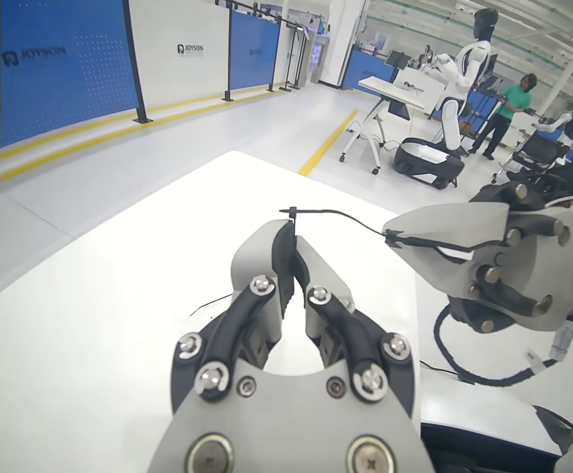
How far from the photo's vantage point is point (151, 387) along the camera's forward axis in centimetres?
24.1

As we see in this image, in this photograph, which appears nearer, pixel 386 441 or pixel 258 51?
pixel 386 441

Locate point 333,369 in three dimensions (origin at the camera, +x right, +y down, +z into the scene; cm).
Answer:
(1.2, 3.9, 6.1)

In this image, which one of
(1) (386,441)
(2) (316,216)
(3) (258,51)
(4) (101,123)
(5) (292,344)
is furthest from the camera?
(3) (258,51)

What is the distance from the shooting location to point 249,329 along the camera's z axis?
7.3 cm

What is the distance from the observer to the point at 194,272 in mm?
359

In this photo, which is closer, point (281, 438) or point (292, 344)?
point (281, 438)

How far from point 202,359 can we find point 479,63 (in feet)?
8.61

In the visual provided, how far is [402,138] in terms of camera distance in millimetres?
3221

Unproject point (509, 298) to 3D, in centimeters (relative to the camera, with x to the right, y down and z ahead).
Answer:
(10.5, 3.0, 9.6)

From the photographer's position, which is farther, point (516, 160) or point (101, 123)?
point (516, 160)

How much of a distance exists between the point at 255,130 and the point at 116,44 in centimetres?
143.5

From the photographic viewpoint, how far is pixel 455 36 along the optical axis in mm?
3910

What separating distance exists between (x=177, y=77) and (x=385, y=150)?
2639mm

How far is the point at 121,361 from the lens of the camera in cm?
25.2

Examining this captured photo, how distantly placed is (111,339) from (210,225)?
0.24 m

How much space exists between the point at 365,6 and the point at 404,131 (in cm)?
293.4

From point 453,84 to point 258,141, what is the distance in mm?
1895

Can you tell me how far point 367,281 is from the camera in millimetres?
422

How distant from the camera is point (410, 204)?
6.431ft

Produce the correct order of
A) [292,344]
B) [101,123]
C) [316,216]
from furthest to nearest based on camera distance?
[101,123], [316,216], [292,344]

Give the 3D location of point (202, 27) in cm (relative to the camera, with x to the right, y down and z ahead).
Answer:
(-98.0, -230.1, 219.6)

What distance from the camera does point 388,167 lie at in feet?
8.01
